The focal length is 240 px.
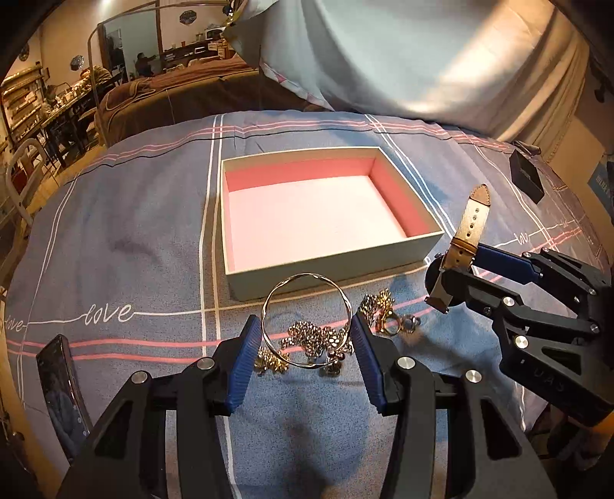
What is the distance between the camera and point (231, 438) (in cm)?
13.1

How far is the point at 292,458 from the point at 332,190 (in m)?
0.284

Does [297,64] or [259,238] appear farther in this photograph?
[297,64]

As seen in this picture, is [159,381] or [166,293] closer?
[159,381]

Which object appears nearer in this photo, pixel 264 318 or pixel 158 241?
pixel 264 318

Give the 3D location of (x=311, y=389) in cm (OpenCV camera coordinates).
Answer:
(0.3, 10.2, 16.4)

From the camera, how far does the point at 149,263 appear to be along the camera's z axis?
0.686 ft

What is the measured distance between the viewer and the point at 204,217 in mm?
249

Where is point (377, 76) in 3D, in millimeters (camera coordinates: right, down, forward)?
(154, -397, 385)

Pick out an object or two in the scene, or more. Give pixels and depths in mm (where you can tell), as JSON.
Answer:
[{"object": "gold bangle", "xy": [307, 320]}, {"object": "loose jewelry", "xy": [318, 339], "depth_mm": 188}]

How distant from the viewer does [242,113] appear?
1.260ft

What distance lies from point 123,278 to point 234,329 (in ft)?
0.461

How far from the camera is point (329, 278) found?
20.5cm

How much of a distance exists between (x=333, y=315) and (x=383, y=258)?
0.067 m

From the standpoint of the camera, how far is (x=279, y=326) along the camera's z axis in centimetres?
19.2

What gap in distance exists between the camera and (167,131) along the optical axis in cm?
35.8

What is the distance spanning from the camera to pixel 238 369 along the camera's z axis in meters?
0.075

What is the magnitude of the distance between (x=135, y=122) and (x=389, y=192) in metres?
1.072
